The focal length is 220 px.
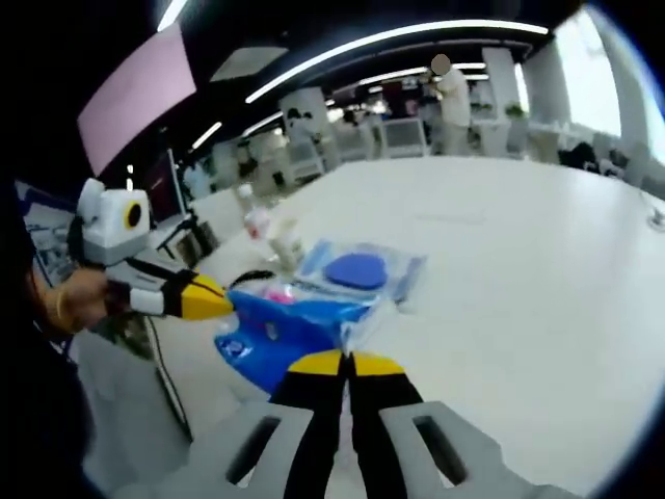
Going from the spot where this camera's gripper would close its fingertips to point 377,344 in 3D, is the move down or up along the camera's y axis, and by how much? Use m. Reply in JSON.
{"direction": "down", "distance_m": 0.055}

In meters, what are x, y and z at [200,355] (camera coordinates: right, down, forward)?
(-0.248, 0.176, 0.293)

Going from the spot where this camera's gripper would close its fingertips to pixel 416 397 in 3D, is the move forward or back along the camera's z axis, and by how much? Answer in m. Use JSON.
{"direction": "back", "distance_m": 0.063}

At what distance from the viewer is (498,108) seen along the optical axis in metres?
3.073

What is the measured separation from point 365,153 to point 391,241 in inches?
104.86

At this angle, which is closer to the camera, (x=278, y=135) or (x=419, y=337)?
(x=419, y=337)

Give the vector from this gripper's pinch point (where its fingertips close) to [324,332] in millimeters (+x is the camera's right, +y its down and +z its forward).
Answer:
(-23, -5, 7)

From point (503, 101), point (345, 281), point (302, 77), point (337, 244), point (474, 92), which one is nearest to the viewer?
point (345, 281)

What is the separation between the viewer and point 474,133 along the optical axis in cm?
215.5

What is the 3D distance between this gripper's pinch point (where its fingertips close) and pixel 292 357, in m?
0.054

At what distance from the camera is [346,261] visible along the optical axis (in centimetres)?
38.3

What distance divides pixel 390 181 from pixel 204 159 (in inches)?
212.68

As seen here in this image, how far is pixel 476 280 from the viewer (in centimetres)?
28.0

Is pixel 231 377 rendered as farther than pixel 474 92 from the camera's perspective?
No

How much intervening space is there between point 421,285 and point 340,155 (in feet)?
9.756

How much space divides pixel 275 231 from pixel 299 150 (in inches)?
112.22

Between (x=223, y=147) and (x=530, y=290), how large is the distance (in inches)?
230.61

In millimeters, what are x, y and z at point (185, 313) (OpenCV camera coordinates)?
(-133, 50, 146)

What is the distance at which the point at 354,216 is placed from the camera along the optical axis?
55.7 centimetres

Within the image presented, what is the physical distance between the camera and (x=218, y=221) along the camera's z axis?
1.846 meters

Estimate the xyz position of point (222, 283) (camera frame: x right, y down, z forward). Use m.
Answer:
(-0.287, 0.070, 0.467)

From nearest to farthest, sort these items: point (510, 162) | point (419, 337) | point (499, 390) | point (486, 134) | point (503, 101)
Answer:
1. point (499, 390)
2. point (419, 337)
3. point (510, 162)
4. point (486, 134)
5. point (503, 101)

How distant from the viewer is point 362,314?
142 millimetres

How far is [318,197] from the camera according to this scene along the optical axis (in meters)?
0.787

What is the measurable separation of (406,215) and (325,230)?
19.9 centimetres

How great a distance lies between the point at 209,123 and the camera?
4.017 meters

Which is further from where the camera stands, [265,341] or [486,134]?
[486,134]
